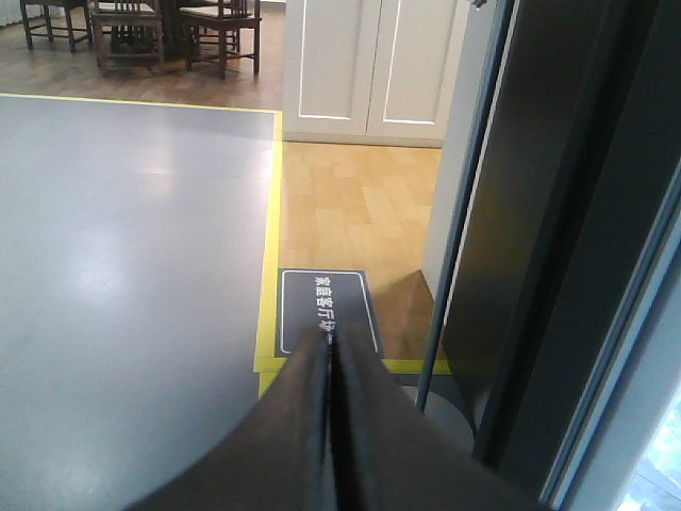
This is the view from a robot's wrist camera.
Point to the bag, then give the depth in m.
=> No bag in this image
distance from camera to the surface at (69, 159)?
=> 2.62 m
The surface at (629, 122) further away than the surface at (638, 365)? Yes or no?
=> No
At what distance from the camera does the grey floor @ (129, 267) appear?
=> 1.82 m
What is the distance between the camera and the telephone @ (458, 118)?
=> Not in the image
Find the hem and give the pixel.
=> Not in the image
